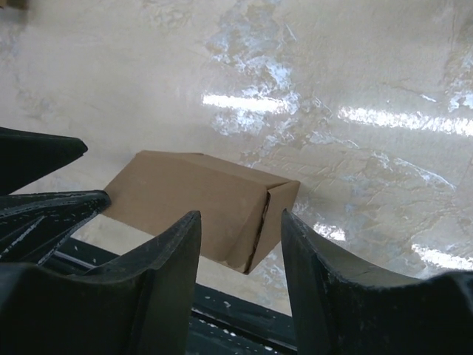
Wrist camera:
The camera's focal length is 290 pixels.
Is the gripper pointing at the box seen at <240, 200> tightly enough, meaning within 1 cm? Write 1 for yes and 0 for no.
0
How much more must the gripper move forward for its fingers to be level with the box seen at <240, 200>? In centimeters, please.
About 2.8 cm
